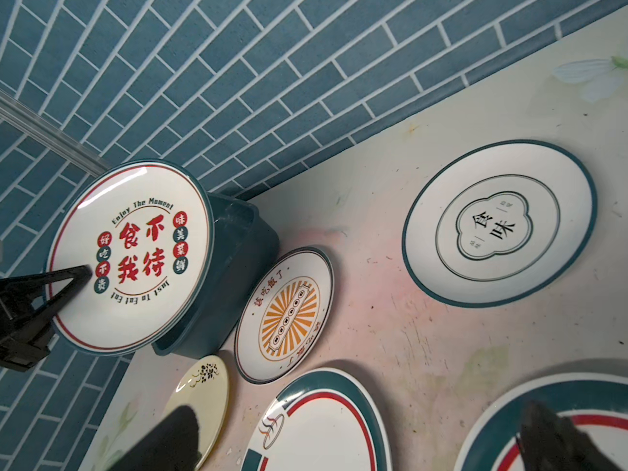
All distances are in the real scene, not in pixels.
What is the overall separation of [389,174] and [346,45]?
19.4 cm

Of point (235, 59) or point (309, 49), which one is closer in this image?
point (309, 49)

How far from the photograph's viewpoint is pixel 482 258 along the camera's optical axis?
30.1 cm

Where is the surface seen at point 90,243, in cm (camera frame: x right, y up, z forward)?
(-24.3, -0.8, 39.6)

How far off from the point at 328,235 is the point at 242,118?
0.982ft

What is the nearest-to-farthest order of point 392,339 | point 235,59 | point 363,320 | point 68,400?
point 392,339 < point 363,320 < point 235,59 < point 68,400

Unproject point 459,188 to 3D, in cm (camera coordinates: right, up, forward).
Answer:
(17.0, 5.1, 36.1)

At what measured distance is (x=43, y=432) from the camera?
68.4 cm

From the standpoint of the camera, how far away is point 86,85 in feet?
2.220

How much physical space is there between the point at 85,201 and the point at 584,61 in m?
0.590

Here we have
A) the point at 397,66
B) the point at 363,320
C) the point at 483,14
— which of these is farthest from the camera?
the point at 397,66

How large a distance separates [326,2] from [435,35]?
0.158 meters

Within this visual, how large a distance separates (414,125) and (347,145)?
6.62 inches

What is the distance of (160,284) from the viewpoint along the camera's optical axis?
35.6 cm

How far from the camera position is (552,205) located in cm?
27.6

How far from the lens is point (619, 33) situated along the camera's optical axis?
1.062 feet

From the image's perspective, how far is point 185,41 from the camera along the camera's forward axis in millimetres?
548

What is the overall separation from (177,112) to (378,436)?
2.091 ft

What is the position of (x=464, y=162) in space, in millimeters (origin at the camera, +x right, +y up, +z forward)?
(178, 80, 363)

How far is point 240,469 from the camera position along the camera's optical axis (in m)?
0.388

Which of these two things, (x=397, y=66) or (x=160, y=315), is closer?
(x=160, y=315)

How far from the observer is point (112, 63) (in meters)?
0.619

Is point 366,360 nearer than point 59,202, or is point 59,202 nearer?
point 366,360
